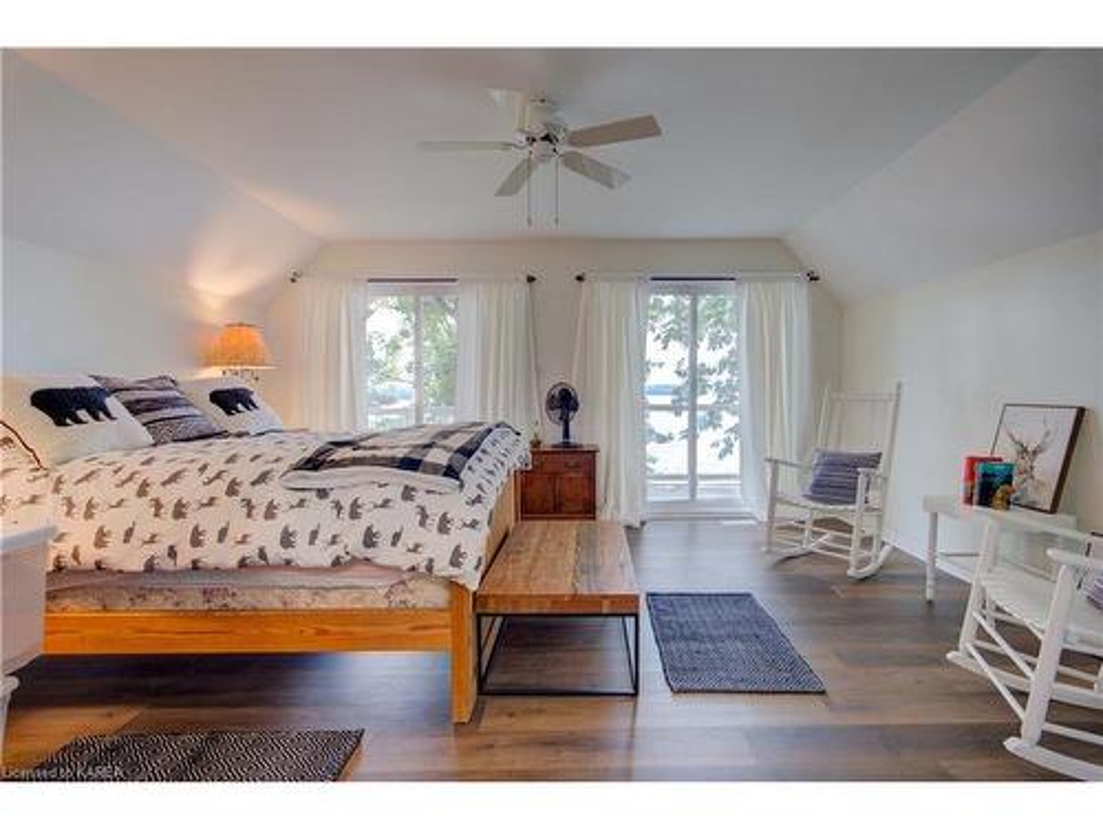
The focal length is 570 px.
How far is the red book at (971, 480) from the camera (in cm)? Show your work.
Opposite edges: (995, 455), (963, 503)
Physical size ≈ 27.3 cm
Size in pixels = √((995 - 963)² + (503 - 455)²) = 58 px
Depth = focal length × physical size / size in pixels = 570 × 27.3 / 58 = 268.3 cm
